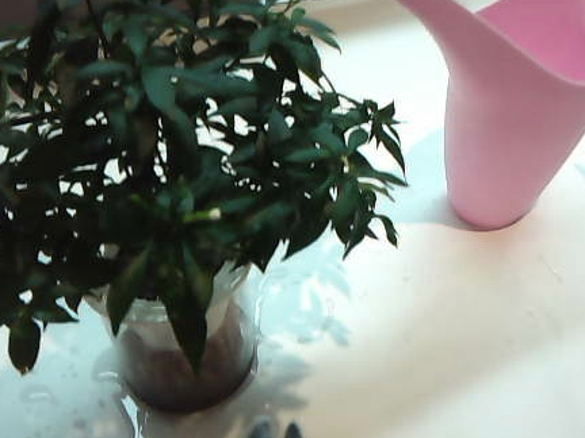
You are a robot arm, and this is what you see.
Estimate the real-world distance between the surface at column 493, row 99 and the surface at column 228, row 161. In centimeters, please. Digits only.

25.9

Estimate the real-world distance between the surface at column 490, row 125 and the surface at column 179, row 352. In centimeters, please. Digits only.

28.4

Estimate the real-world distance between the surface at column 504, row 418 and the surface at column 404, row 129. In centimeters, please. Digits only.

33.4

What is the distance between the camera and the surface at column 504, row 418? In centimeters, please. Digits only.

46.1

